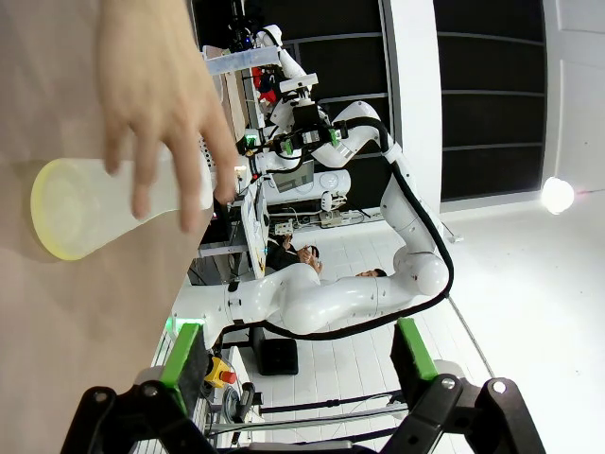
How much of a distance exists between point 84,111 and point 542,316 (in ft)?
13.38

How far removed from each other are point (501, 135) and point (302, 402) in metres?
4.78

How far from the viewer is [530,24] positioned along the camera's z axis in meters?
3.75

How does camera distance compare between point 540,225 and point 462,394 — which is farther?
point 540,225

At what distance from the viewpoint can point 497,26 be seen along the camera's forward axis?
380.3 centimetres

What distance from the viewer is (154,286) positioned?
1.654 ft

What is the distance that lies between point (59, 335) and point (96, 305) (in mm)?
79

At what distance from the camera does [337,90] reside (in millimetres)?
4372

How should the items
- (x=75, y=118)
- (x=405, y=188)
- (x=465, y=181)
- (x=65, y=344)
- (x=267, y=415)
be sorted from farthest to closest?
(x=465, y=181) > (x=267, y=415) > (x=405, y=188) > (x=75, y=118) > (x=65, y=344)

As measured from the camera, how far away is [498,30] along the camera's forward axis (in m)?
3.83

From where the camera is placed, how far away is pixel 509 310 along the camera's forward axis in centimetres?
320.6

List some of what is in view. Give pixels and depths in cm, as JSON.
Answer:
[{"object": "flask", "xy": [104, 200], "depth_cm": 37.5}]

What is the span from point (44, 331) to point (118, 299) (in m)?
0.15

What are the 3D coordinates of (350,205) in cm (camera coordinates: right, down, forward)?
(76.8, -42.8, 532.2)

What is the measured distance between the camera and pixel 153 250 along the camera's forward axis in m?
0.52

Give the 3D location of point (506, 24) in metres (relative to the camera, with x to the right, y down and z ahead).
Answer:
(3.075, -3.133, 3.780)

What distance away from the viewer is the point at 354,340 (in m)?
3.20
